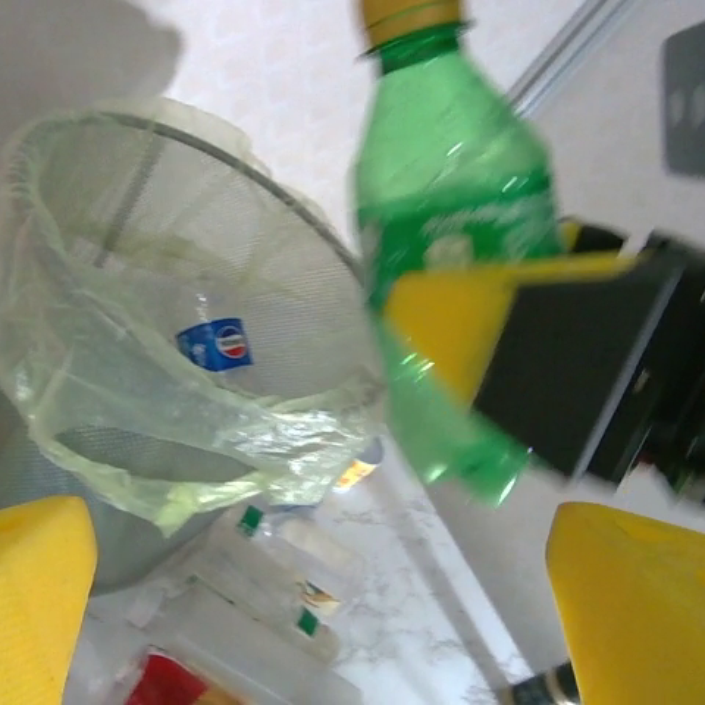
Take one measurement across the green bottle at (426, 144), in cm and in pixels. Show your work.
True size ≈ 4.9 cm
Opposite edges: (359, 156), (529, 127)
Size in pixels = √((529 - 359)² + (156 - 127)²) = 172 px
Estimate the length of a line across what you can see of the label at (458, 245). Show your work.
True size ≈ 5.4 cm
Opposite edges: (368, 261), (557, 228)
Size in pixels = √((557 - 368)² + (261 - 228)²) = 192 px
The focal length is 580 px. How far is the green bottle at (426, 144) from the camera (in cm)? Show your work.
Distance = focal length · true size / size in pixels = 580 · 4.9 / 172 = 16.5 cm
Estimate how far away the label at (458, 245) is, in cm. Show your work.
Distance = focal length · true size / size in pixels = 580 · 5.4 / 192 = 16.3 cm
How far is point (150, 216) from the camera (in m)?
0.46
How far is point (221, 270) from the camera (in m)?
0.50
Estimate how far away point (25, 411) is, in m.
0.28
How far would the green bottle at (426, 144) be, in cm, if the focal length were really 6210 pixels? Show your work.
Distance = focal length · true size / size in pixels = 6210 · 4.9 / 172 = 176.9 cm
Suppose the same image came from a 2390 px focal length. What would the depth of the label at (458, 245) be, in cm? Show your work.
Distance = focal length · true size / size in pixels = 2390 · 5.4 / 192 = 67.2 cm
